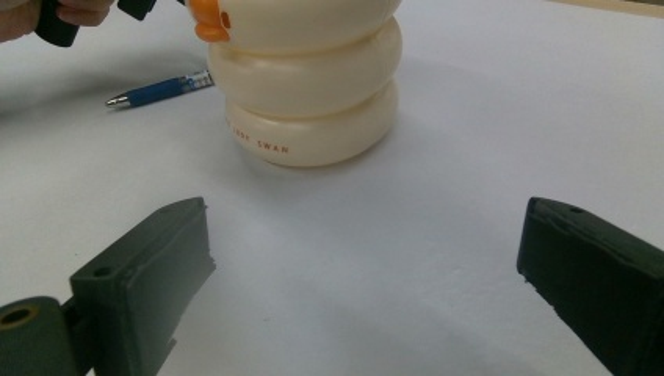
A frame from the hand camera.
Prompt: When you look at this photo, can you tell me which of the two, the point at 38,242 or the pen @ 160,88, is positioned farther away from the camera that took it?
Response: the pen @ 160,88

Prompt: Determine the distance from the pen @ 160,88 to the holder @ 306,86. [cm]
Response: 15.7cm

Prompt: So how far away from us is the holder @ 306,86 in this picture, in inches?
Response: 5.8in

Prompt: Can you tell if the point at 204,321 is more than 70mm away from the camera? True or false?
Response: true

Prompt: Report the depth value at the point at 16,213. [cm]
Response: 18.3cm

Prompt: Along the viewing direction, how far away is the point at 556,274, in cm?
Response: 7.7cm

